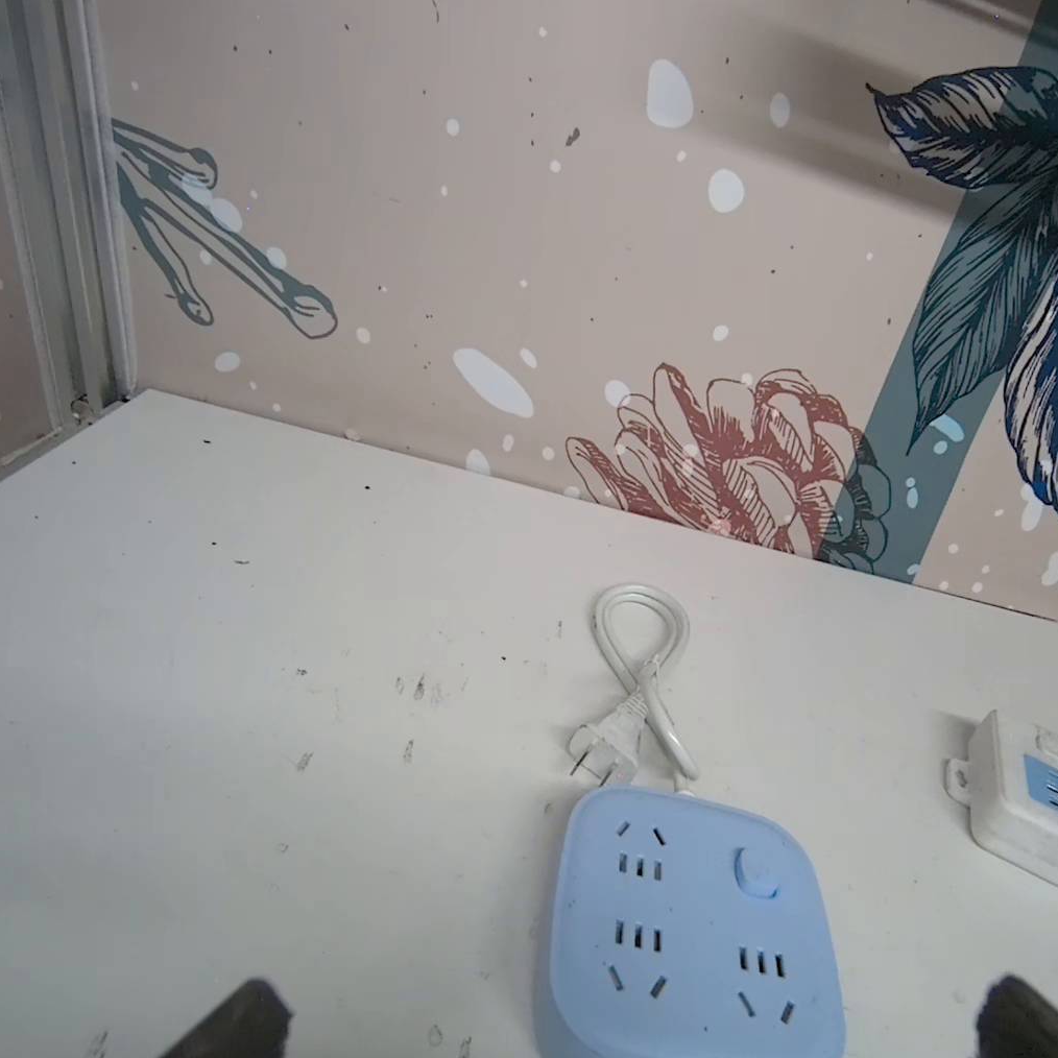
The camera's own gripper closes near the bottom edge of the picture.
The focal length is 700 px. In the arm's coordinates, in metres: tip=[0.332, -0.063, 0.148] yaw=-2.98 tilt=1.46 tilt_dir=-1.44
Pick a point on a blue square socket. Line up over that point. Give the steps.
Blue square socket: at (698, 955)
Where the gripper would land: below the image
Error right in the image ≈ 0.055 m
Error up in the image ≈ 0.081 m
Image right, in the arm's axes = (cos(yaw), sin(yaw)) = (cos(-2.98), sin(-2.98)) = (-0.987, -0.161)
Image up, in the arm's axes = (-sin(yaw), cos(yaw)) = (0.161, -0.987)
Move = error right × image right + error up × image up = 0.055 × (-0.987, -0.161) + 0.081 × (0.161, -0.987) = (-0.041, -0.089) m
Target = tip + move = (0.332, -0.063) + (-0.041, -0.089) = (0.291, -0.152) m
Length of the move = √((-0.041)² + (-0.089)²) = 0.098 m
Lined up to begin with (within 0.02 m)? 0.098 ≥ 0.02, so no
